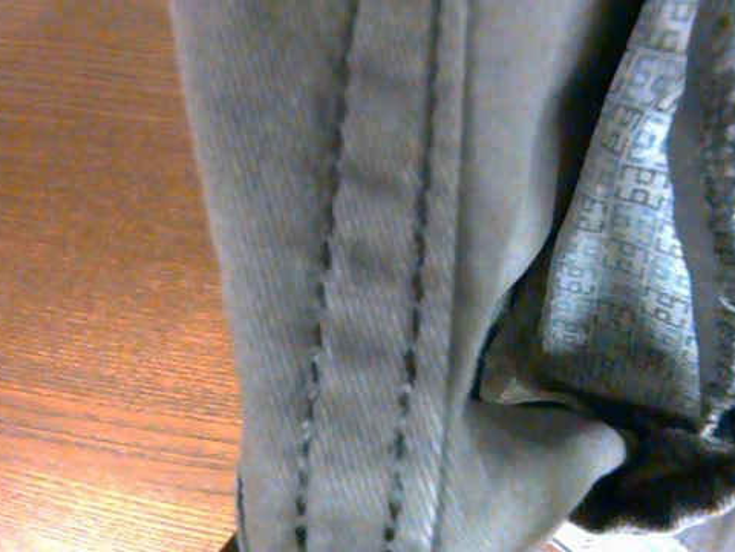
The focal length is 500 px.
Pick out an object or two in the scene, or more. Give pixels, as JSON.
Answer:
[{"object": "stitched waistband", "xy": [378, 276]}]

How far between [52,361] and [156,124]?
13.3 centimetres

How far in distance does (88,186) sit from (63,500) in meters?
0.154

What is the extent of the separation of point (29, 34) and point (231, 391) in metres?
0.255

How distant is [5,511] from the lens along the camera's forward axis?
0.208 meters

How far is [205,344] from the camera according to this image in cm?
22.7

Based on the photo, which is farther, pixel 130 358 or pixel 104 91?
pixel 104 91

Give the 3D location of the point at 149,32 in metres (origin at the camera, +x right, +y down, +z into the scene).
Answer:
(-0.128, -0.143, 0.283)

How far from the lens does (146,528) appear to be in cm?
20.4

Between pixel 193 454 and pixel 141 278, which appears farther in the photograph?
pixel 141 278

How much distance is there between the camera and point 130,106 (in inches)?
10.55

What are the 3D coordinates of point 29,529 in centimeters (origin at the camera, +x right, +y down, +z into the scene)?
(-14.8, 11.1, 20.5)

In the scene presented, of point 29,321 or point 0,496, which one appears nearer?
point 0,496

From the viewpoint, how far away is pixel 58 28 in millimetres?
287

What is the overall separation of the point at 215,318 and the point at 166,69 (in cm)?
15.0

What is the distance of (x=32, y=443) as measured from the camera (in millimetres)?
216

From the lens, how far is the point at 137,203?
0.250 meters

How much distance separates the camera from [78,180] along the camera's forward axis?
255 mm
